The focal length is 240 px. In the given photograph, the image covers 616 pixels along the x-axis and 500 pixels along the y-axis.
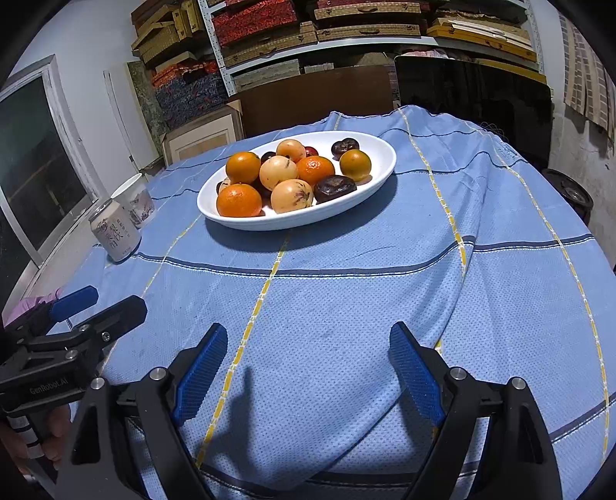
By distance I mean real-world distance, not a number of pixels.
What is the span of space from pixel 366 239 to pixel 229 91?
1.41 meters

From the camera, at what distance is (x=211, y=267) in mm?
224

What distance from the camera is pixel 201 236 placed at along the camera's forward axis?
26.9cm

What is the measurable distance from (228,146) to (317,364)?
623mm

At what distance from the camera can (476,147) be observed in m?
0.27

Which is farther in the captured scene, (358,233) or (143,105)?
(143,105)

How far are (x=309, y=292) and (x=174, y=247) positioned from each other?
19.9 cm

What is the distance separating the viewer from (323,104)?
3.433ft

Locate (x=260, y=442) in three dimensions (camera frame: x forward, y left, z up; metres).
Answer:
(0.107, 0.029, -0.105)

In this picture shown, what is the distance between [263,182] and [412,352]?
21.1cm

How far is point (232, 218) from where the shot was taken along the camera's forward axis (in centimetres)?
20.7

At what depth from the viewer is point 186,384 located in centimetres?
6.7

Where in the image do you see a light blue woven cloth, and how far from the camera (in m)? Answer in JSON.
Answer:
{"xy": [347, 292], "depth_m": 0.171}

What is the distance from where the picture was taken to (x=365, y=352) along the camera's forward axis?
136 mm

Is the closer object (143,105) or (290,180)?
(290,180)

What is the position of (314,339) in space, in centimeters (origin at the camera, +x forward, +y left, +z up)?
(15.1, -0.3, -5.1)

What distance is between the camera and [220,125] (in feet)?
3.76

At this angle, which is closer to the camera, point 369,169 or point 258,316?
point 258,316
